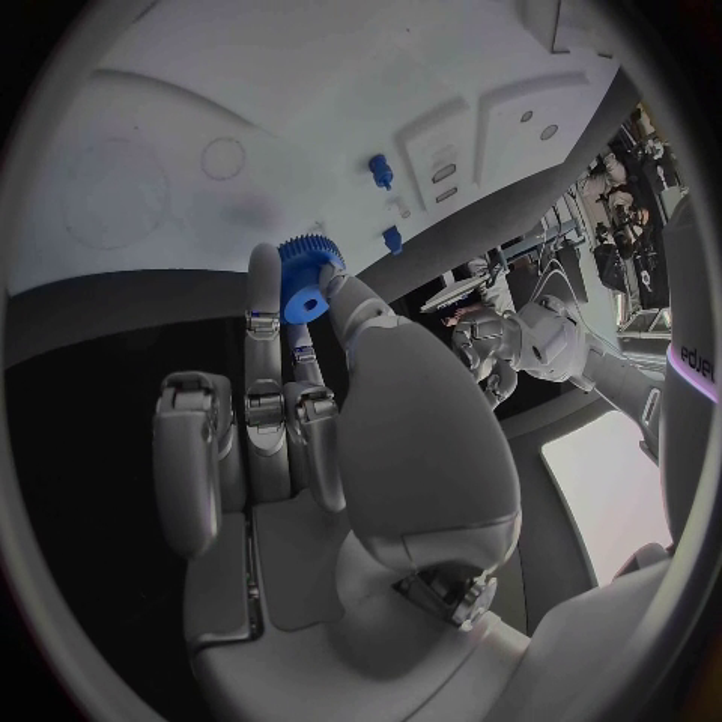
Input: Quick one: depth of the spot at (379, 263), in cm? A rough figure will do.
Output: 33
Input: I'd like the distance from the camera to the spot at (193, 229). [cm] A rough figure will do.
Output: 10
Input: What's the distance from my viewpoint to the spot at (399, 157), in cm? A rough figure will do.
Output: 12
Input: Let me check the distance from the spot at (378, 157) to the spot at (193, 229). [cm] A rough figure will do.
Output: 13
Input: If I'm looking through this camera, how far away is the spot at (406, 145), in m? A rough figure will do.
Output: 0.11
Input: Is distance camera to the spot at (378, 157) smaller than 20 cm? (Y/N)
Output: Y
